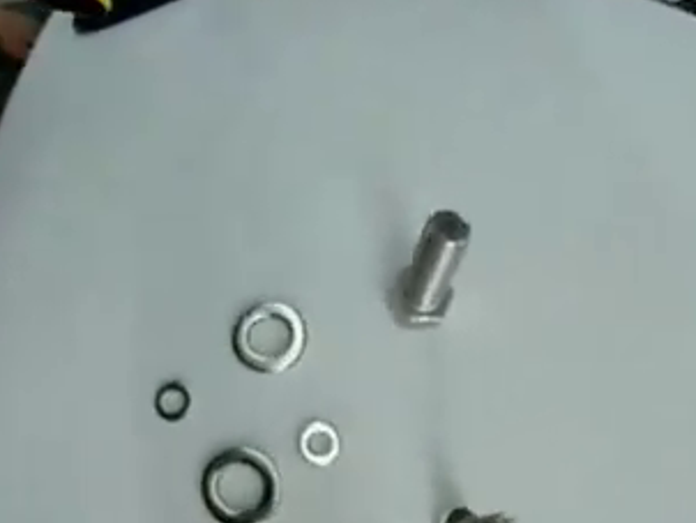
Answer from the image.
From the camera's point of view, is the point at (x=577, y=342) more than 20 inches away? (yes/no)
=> No.
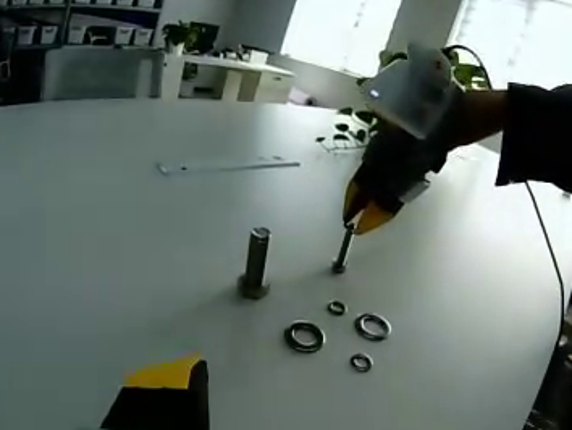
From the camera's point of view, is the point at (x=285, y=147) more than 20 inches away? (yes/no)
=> Yes.
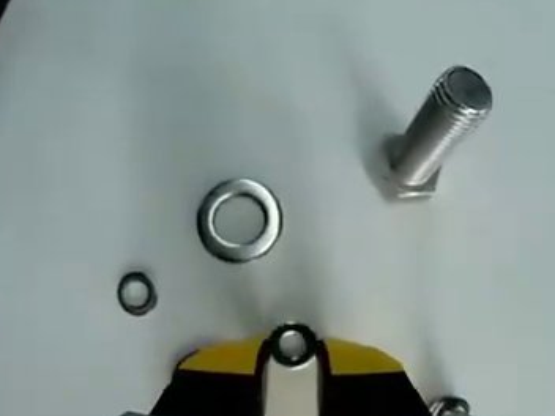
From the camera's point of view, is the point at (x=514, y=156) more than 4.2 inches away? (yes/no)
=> Yes.
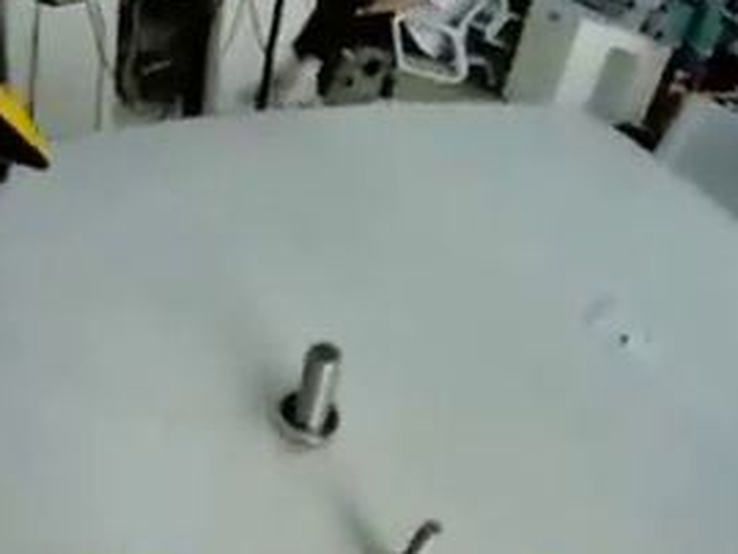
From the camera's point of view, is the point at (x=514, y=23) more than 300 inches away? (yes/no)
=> No.
